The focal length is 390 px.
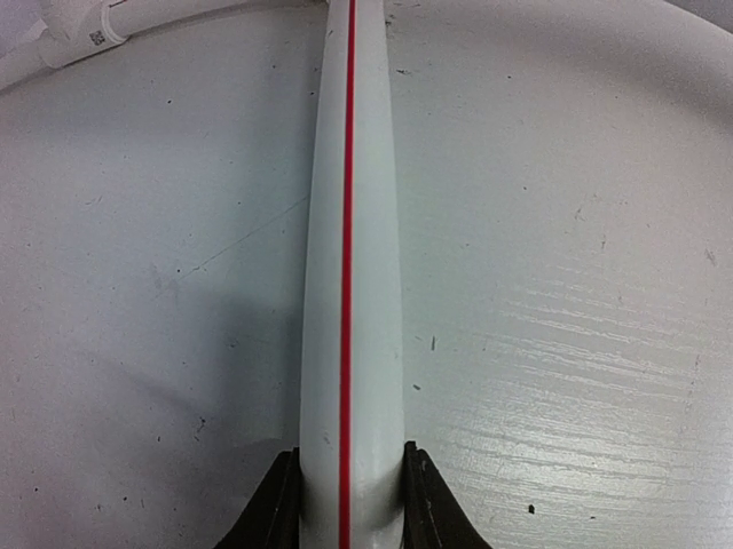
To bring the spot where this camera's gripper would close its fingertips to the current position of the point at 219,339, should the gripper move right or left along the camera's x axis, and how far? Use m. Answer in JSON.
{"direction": "left", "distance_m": 0.043}

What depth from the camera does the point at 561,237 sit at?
4.49 inches

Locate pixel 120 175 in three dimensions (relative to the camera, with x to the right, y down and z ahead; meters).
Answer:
(-0.102, -0.040, 0.145)

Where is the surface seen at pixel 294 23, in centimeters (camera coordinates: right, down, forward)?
(-3.2, -12.5, 17.2)

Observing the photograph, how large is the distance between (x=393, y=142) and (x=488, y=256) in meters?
0.048

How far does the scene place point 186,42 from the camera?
0.178 m

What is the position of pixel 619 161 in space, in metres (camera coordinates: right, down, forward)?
(0.101, -0.041, 0.123)

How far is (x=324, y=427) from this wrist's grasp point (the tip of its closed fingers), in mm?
19

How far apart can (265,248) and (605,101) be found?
0.501ft

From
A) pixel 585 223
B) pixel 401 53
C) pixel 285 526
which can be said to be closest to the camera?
pixel 285 526

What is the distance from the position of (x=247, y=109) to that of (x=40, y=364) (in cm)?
13.5

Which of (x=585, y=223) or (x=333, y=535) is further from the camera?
(x=585, y=223)

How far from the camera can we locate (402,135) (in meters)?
0.135

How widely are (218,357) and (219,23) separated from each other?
0.601 feet

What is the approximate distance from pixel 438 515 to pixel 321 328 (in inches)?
2.05

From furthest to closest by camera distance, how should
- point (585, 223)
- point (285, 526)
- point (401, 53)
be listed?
point (401, 53), point (585, 223), point (285, 526)

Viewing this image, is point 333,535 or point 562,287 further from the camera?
point 562,287

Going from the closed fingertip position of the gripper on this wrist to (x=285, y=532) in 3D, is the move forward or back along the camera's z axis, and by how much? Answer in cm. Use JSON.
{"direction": "back", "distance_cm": 2.4}

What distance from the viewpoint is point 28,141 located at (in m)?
0.169

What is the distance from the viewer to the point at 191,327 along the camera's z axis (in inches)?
4.56

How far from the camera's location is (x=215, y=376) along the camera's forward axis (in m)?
0.109

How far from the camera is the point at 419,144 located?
0.133m

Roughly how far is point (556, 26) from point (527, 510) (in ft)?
0.692

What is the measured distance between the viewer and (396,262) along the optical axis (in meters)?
0.109

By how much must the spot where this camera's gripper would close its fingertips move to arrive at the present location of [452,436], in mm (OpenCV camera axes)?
(25, -6, 2)

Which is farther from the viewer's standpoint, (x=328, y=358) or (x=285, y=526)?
(x=328, y=358)

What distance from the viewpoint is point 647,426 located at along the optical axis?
0.290 ft
